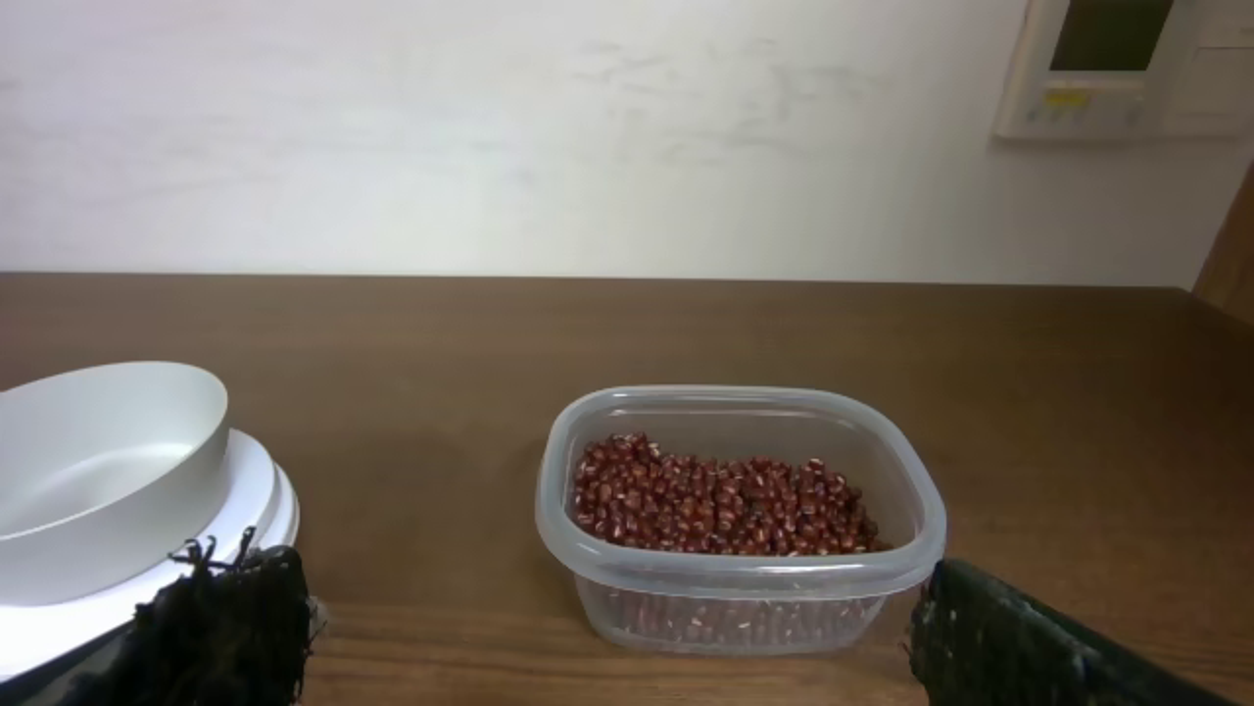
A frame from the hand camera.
Input: Is the container at <702, 605> narrow enough to fit in a gripper that opens to 0.1 m?
[A] Yes
[B] No
Output: B
Input: The bowl at <102, 508> needs to end up where the container at <702, 605> is; how far left/right, up/down and forward/back should it go by the camera's axes?
[A] 0.216 m left, then 0.040 m up, then 0.015 m forward
[B] 0.216 m right, then 0.040 m down, then 0.015 m forward
[C] 0.216 m left, then 0.040 m down, then 0.015 m forward
[D] 0.216 m right, then 0.040 m up, then 0.015 m forward
Output: B
